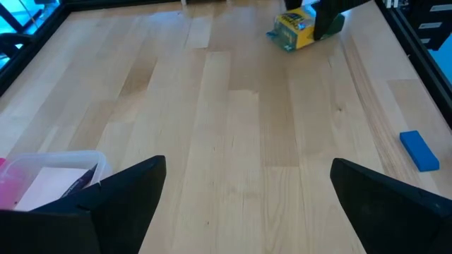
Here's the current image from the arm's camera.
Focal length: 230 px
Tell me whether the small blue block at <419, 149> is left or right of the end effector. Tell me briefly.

The small blue block at <419, 149> is positioned to the gripper's right.

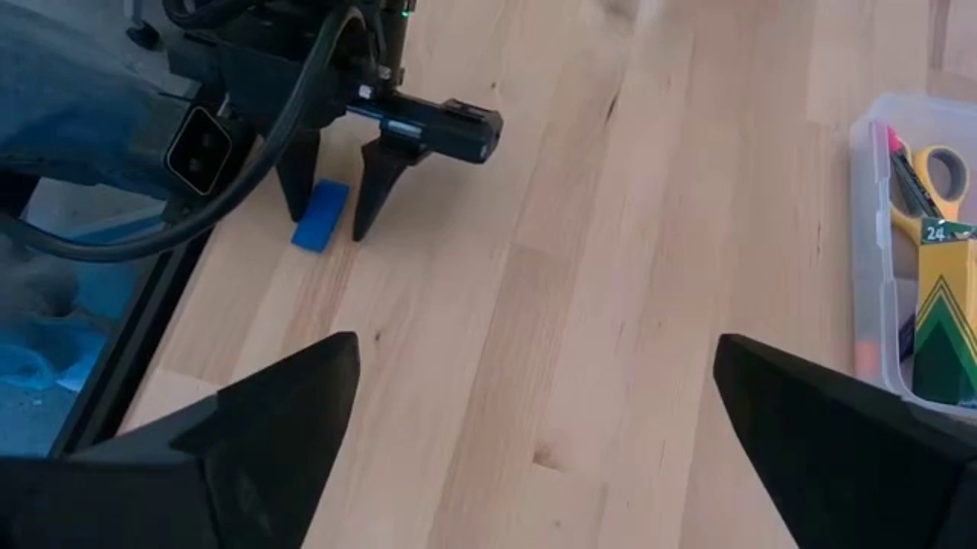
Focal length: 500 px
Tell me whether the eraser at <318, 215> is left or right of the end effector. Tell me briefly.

The eraser at <318, 215> is positioned to the gripper's left.

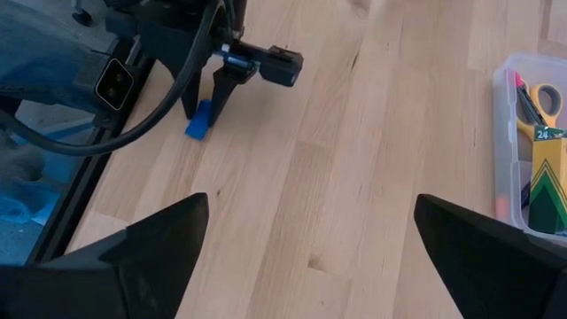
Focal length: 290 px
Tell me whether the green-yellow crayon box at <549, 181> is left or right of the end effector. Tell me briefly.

The green-yellow crayon box at <549, 181> is positioned to the gripper's right.

